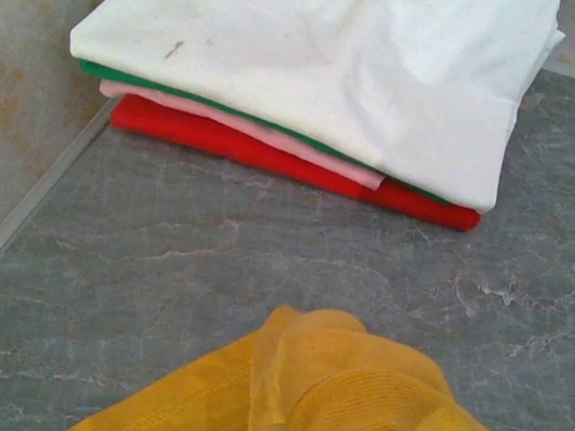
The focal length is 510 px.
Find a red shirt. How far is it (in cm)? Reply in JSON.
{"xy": [263, 150], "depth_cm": 33.6}
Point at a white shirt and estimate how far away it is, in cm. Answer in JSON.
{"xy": [341, 54], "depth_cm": 31.7}
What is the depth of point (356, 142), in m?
0.303
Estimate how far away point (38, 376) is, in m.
0.278
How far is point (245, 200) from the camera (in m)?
0.338
